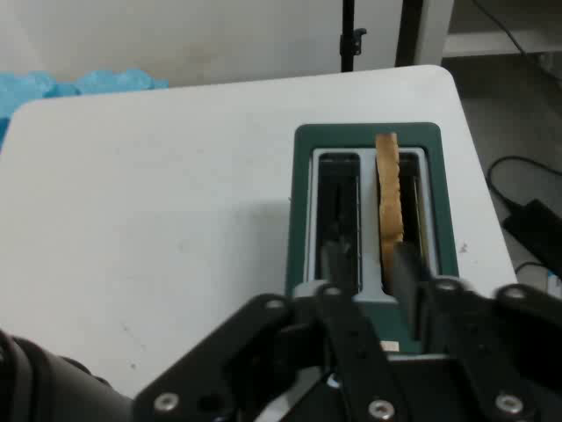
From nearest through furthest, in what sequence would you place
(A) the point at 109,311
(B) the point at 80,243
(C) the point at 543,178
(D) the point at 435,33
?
(A) the point at 109,311, (B) the point at 80,243, (D) the point at 435,33, (C) the point at 543,178

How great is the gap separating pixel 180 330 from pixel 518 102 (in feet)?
4.050

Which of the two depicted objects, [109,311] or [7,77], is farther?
[7,77]

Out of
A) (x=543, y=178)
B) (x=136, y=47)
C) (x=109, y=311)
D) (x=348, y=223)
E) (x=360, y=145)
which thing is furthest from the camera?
(x=543, y=178)

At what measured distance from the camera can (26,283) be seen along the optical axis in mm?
592

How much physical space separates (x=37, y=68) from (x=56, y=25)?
111 mm

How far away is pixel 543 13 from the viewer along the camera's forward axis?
1361 millimetres

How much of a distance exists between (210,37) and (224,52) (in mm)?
42

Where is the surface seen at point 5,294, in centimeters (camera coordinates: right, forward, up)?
(-30.2, 58.6, -9.2)

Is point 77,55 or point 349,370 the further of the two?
point 77,55

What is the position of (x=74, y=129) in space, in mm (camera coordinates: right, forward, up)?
(-277, 715, 108)

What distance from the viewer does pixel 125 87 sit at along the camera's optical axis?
1053 mm

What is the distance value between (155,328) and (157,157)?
229 mm

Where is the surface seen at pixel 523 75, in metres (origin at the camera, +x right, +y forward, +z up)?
(0.674, 1.494, 0.377)

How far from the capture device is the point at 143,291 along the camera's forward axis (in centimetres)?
57.4

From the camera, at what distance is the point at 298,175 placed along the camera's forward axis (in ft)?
1.455

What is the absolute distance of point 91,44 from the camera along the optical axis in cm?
103.5

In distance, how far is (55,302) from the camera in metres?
0.575

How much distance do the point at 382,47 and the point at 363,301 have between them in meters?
0.857

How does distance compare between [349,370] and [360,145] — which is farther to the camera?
[360,145]

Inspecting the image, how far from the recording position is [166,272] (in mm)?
585

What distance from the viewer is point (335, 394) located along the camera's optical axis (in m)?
0.109

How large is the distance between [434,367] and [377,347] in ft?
0.043
